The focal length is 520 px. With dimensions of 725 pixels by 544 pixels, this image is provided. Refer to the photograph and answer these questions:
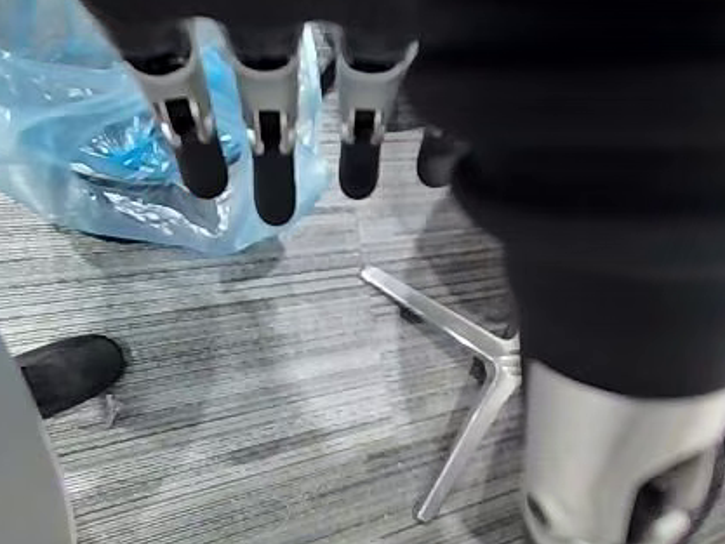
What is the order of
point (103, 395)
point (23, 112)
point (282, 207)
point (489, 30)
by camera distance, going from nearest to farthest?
1. point (489, 30)
2. point (282, 207)
3. point (23, 112)
4. point (103, 395)

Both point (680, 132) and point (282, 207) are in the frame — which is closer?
point (680, 132)

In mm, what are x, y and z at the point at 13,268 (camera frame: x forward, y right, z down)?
(500, -346, -4)

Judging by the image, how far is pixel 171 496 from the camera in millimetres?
532

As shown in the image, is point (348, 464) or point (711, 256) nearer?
point (711, 256)

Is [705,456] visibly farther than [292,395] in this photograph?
No

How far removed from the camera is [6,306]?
1.610 feet

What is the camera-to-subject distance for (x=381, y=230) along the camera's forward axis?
0.71 meters

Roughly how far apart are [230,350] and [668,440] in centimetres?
56.2

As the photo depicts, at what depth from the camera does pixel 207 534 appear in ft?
1.78

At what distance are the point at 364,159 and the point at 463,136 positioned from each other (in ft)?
0.39

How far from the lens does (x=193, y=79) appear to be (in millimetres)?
122

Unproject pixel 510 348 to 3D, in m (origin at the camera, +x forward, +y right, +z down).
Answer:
(0.692, 0.191, 0.100)

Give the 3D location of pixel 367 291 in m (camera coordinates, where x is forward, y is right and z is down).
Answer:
(0.682, 0.005, 0.025)

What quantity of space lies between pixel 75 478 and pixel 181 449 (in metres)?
0.10

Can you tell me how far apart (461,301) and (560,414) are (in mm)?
688

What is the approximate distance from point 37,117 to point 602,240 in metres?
0.31

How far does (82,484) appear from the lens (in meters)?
0.49

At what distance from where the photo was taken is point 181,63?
11.3 centimetres

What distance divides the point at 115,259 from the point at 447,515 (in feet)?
1.69

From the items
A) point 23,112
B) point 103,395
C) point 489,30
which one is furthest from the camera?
point 103,395

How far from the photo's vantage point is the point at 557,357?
0.06 m

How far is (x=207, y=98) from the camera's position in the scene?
0.14m
